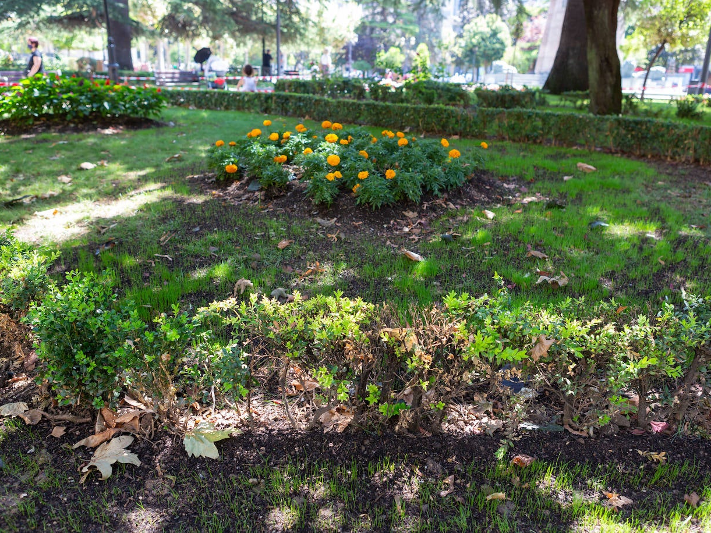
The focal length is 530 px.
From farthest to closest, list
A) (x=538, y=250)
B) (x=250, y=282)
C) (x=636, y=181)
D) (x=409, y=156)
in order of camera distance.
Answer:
(x=636, y=181)
(x=409, y=156)
(x=538, y=250)
(x=250, y=282)

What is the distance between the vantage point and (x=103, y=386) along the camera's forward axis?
7.38ft

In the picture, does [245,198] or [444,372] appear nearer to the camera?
[444,372]

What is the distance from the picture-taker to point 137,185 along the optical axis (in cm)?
665

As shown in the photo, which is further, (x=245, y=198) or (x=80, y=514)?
(x=245, y=198)

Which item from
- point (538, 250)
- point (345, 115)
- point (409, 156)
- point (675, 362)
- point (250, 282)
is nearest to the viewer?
point (675, 362)

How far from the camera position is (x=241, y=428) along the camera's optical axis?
2483mm

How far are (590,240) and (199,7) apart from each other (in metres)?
33.8

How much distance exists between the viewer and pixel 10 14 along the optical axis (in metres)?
28.6

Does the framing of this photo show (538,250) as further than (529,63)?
No

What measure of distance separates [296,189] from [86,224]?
2.18 metres

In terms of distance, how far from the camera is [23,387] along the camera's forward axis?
2.75 metres

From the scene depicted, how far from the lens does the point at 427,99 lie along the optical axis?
14.0m

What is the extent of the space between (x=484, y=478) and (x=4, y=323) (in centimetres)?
247

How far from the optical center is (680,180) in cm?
740

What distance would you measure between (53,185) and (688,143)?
9.16 meters

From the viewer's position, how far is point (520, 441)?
2.40m

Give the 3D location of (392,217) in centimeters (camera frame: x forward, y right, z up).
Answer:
(537, 38, 49)

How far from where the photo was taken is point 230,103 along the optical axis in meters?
16.0

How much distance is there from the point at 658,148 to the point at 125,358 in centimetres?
899

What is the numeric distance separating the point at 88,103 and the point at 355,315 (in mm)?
10213

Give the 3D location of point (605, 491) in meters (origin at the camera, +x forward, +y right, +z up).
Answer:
(2.09, 0.99, -0.89)

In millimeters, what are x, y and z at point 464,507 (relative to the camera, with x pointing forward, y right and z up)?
(2007, 416, -914)
